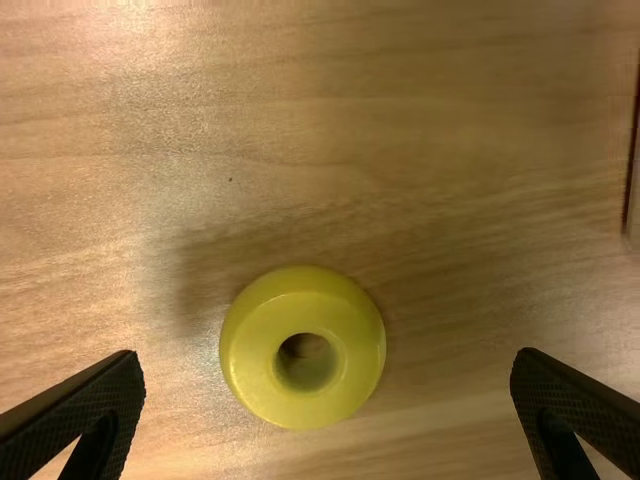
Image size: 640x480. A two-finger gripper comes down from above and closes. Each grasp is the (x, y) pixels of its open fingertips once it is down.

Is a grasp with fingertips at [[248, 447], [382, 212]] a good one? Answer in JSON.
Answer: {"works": true}

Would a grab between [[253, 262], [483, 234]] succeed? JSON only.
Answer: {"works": false, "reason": "slips"}

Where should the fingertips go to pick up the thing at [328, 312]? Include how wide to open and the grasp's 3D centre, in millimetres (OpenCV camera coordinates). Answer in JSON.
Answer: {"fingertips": [[187, 339], [412, 325]], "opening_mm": 70, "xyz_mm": [-7, 30, 122]}

